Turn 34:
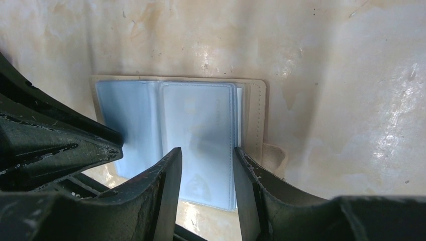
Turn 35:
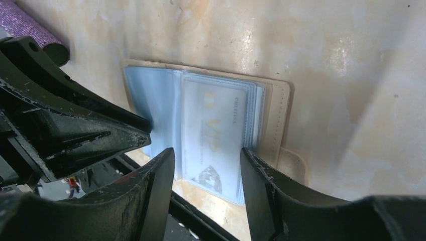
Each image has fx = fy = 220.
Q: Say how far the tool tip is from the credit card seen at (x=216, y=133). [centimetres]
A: 1.9 centimeters
